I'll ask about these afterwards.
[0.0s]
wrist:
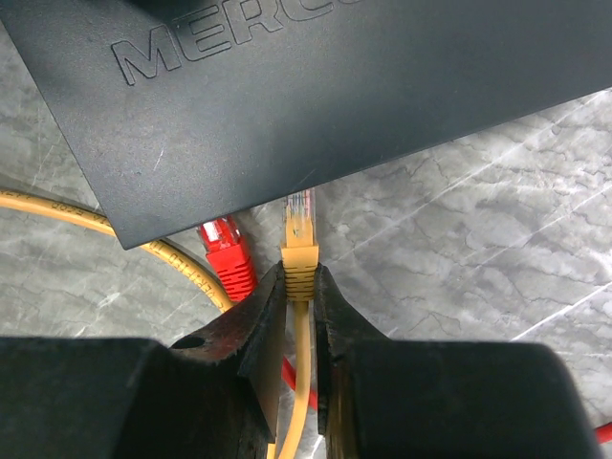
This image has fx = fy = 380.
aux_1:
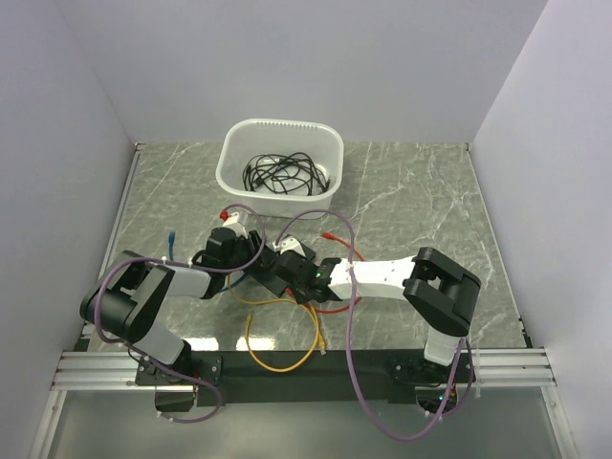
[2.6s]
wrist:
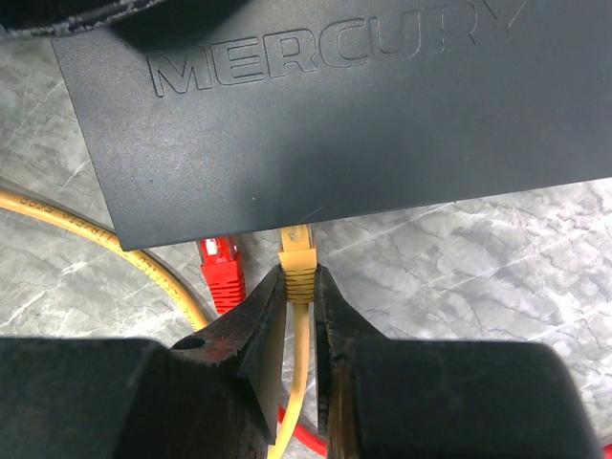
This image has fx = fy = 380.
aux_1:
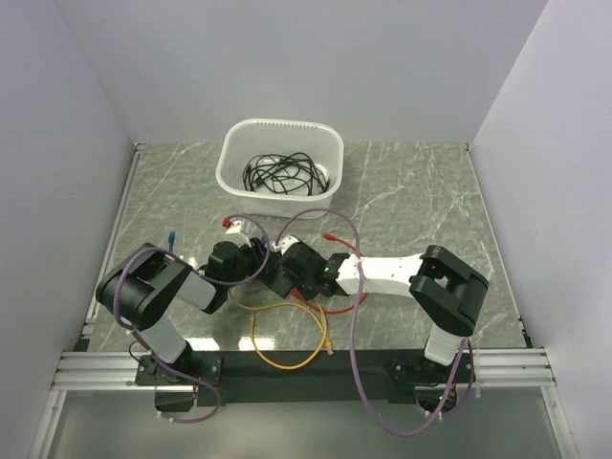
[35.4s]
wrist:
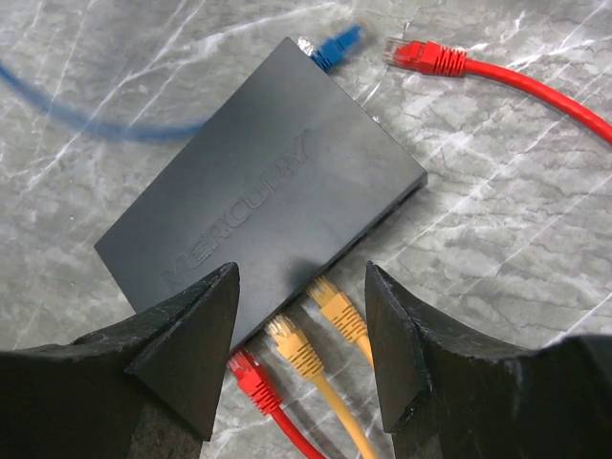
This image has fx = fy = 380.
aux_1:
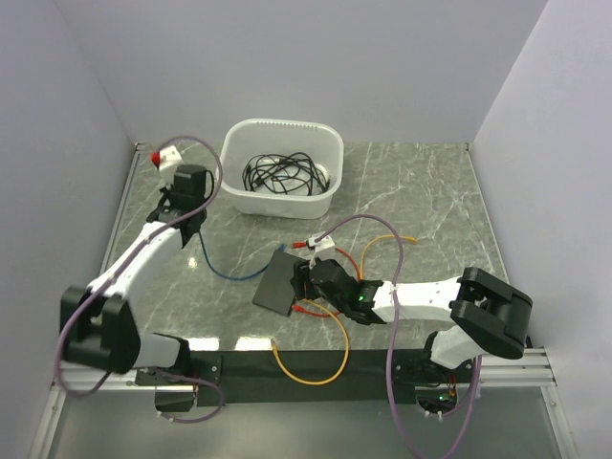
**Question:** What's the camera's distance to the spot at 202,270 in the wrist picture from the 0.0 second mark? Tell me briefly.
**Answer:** Estimated at 14.9 cm.

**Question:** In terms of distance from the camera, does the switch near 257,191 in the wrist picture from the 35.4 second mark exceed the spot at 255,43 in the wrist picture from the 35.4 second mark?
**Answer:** no

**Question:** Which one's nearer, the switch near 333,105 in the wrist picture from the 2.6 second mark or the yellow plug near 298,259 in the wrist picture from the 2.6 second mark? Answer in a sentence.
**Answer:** The nearer one is the switch.

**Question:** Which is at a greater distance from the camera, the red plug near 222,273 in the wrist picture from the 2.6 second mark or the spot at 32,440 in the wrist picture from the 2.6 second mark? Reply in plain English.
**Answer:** The red plug near 222,273 in the wrist picture from the 2.6 second mark.

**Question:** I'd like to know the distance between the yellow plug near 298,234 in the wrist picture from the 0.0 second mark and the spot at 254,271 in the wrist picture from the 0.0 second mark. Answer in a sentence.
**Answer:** It comes to 2.9 cm.

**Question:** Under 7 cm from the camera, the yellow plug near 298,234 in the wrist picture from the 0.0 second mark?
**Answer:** no

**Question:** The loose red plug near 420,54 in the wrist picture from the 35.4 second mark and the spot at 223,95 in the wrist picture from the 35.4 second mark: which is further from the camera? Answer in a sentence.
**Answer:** That would be the spot at 223,95 in the wrist picture from the 35.4 second mark.

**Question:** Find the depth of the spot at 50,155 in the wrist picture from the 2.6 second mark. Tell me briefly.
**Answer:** Depth: 13.5 cm.

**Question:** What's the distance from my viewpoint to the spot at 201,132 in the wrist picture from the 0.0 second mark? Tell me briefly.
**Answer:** Looks like 11.0 cm.

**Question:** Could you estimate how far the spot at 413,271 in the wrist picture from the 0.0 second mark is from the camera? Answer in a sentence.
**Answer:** The depth is 15.3 cm.

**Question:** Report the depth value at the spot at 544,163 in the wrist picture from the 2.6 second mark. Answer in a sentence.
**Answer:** It's 11.5 cm away.

